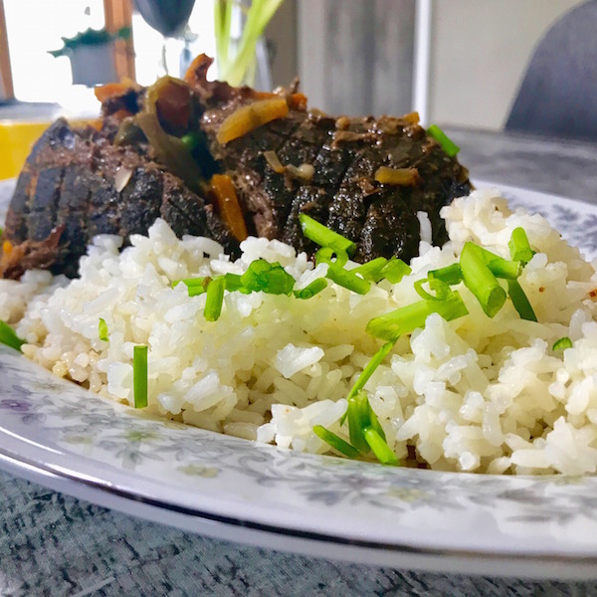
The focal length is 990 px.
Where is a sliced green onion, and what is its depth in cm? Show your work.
Position in the image: (415, 316)
Opposite edges: (368, 331), (463, 302)
Size in pixels = √((463 − 368)² + (331 − 302)²) = 99 px
Actual size ≈ 2.3 cm
Depth = focal length × actual size ÷ size in pixels = 990 × 2.3 ÷ 99 = 23.0 cm
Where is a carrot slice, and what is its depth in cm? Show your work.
Position in the image: (251, 118)
Opposite edges: (216, 135), (286, 101)
Size in pixels = √((286 − 216)² + (135 − 101)²) = 78 px
Actual size ≈ 2.3 cm
Depth = focal length × actual size ÷ size in pixels = 990 × 2.3 ÷ 78 = 29.2 cm
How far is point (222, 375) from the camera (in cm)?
23.1
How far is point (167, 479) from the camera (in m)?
0.18
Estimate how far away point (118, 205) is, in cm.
30.0
